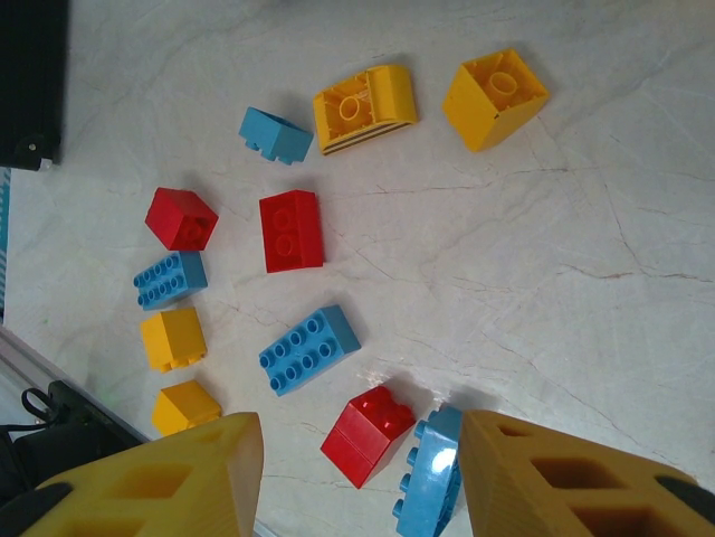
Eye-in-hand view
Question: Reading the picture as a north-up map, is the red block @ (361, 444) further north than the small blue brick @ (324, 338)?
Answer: no

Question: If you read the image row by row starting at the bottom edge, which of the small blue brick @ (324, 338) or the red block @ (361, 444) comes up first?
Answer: the red block

